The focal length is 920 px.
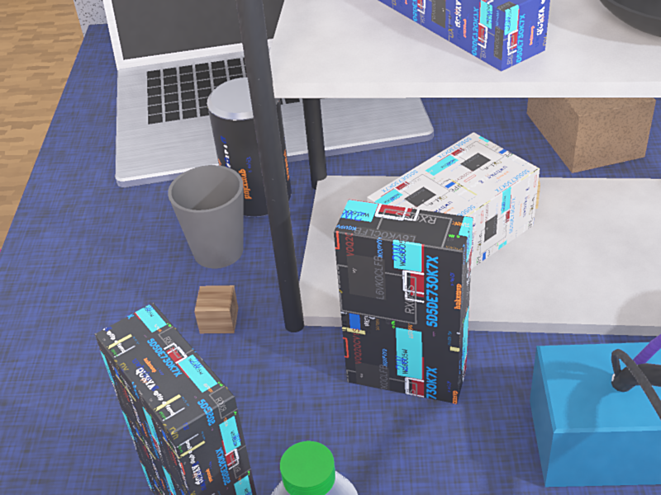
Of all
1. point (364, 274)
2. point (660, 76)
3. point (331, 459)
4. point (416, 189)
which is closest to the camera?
point (331, 459)

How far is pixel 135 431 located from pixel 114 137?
488 mm

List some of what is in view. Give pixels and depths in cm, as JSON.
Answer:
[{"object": "box", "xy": [404, 298], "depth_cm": 64.8}, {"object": "block", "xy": [216, 309], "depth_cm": 76.3}, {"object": "cup", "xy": [214, 225], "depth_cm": 80.0}]

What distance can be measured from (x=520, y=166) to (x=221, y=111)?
0.876 feet

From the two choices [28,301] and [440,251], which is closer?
[440,251]

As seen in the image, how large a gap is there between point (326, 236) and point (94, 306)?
218 millimetres

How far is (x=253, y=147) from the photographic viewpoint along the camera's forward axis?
0.83 m

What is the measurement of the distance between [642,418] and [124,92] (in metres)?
0.69

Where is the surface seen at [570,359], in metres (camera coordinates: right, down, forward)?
(0.170, 0.079, 0.650)

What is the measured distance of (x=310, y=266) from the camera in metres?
0.82

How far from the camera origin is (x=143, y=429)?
1.878ft

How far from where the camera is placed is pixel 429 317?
654 millimetres

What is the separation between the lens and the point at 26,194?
3.104ft

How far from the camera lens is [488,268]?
0.80m

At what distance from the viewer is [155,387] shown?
52.4 centimetres

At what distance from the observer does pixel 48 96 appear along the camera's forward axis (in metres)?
2.79

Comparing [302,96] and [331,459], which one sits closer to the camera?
[331,459]

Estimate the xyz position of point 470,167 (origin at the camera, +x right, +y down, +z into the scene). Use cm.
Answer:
(12.2, -7.0, 80.2)
